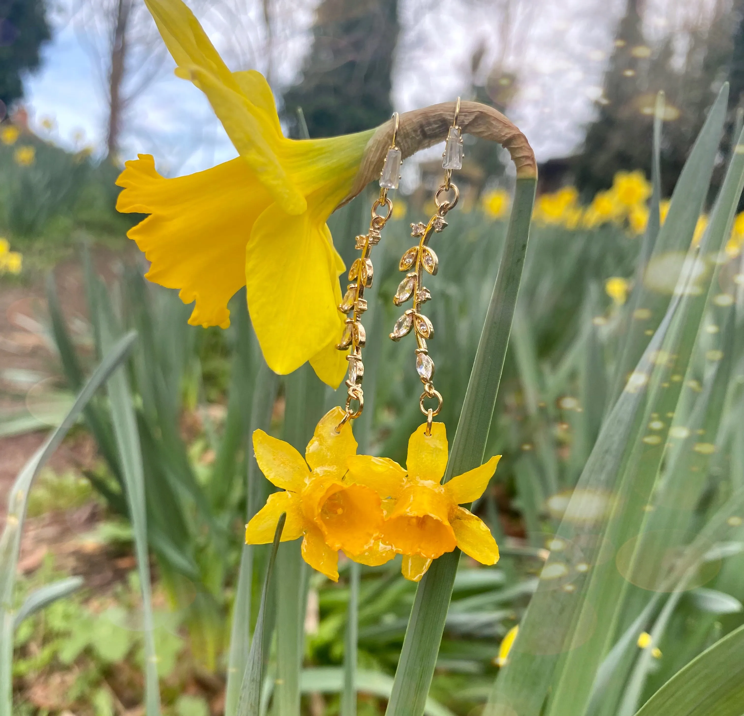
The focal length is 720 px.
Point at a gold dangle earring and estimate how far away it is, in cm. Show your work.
Pixel: (431, 266)
Edges: (428, 433), (458, 97)
Apparent span = sqrt((458 - 428)**2 + (433 - 97)**2) = 337 px
Physical span ~ 7.1 cm
Distance = focal length * physical span / apparent span = 720 * 7.1 / 337 = 15.2 cm
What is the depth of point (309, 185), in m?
0.143
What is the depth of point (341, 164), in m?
0.146
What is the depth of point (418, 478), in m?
0.140
